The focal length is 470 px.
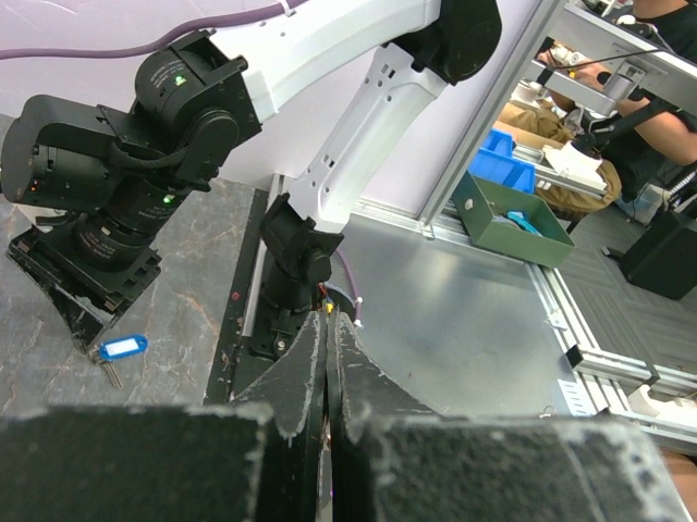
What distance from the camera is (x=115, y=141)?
11.87 inches

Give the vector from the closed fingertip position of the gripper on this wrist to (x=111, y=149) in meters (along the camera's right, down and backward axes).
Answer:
(-0.148, -0.092, -0.152)

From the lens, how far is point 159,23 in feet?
2.215

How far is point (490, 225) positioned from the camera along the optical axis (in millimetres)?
870

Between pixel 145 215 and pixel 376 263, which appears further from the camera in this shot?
pixel 376 263

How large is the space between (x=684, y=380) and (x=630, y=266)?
2.489m

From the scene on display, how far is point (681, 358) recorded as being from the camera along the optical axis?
96.86 inches

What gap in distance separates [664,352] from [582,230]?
108.9 cm

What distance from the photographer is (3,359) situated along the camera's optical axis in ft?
1.416

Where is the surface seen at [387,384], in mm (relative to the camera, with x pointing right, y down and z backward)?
(7, 23, -89)

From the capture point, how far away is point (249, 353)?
54.0 centimetres

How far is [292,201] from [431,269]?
1.180 feet

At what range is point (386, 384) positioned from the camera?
8.8cm

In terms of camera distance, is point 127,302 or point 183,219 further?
point 183,219

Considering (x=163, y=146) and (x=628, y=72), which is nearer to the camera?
(x=163, y=146)

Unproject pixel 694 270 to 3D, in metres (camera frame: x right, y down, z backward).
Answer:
(2.047, 0.055, -2.829)

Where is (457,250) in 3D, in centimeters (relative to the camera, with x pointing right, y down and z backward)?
(20.1, -1.9, -87.6)

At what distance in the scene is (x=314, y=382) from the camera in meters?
0.088

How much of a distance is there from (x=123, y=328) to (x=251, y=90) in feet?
1.031

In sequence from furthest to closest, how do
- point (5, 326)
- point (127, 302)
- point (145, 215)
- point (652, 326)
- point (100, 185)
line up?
1. point (652, 326)
2. point (5, 326)
3. point (127, 302)
4. point (145, 215)
5. point (100, 185)

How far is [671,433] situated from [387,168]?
1.931 ft

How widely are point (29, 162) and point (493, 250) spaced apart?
789mm

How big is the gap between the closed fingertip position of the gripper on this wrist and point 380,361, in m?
0.472

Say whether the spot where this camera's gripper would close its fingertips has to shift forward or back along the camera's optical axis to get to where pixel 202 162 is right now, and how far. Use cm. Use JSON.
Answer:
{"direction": "forward", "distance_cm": 18.1}

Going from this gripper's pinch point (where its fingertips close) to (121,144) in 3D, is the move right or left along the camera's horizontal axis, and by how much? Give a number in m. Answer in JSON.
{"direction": "left", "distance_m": 0.142}

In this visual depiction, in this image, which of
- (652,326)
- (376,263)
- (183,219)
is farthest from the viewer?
(652,326)

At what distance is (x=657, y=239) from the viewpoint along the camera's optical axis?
2.843m
